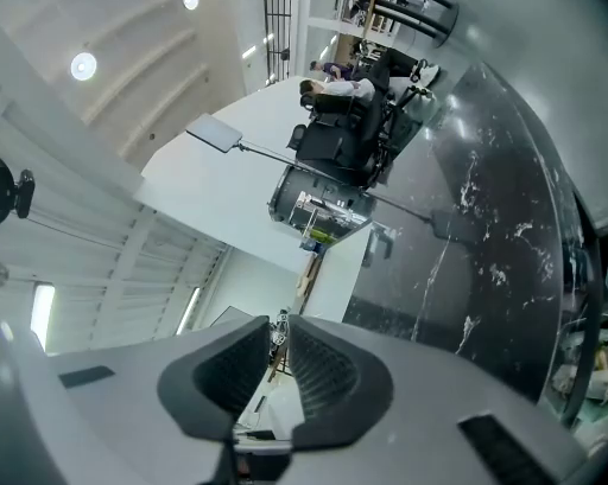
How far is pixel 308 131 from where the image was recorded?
1.833 meters

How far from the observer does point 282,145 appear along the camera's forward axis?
7.538 feet

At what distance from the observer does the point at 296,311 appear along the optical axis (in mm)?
818

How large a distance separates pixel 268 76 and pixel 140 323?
863.2cm

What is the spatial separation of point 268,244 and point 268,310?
154.54 inches

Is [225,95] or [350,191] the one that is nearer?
[350,191]

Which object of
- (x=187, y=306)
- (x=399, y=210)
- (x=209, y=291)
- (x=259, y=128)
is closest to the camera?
(x=399, y=210)

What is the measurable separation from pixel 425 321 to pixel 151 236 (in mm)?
3198

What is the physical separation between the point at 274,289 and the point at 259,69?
7.800 m

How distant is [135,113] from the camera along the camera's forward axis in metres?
3.218

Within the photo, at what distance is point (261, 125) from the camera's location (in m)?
2.491

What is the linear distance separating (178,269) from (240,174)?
276.5 centimetres

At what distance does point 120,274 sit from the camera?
165.2 cm

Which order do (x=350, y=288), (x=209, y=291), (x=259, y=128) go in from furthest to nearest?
(x=209, y=291)
(x=259, y=128)
(x=350, y=288)

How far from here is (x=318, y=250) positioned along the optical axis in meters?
1.022

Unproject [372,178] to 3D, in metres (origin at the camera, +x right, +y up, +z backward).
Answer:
(0.796, 0.722, -1.973)

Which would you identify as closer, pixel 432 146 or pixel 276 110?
pixel 432 146

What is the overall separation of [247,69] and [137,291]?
7790mm

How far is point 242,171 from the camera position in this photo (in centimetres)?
205.6

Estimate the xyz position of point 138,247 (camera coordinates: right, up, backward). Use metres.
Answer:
(-2.143, -0.092, -1.772)

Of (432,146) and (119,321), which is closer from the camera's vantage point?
(432,146)

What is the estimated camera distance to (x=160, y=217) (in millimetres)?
2003

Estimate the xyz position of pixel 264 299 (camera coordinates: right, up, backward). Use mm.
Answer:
(-1109, -1647, -4967)
